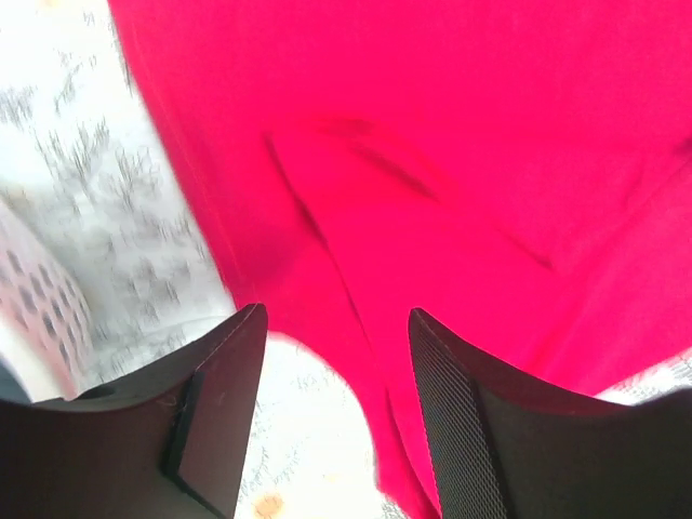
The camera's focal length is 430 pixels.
Check the distance from my fingertips to the red cloth at x=433, y=161. [centimetres]
10.2

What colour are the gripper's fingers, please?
The gripper's fingers are black.

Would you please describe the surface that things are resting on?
It is a pale, whitish surface with mottled grey markings.

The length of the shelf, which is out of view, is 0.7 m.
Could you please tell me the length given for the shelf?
It is 0.7 m.

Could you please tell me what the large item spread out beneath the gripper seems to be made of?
It seems to be made of soft, creased fabric.

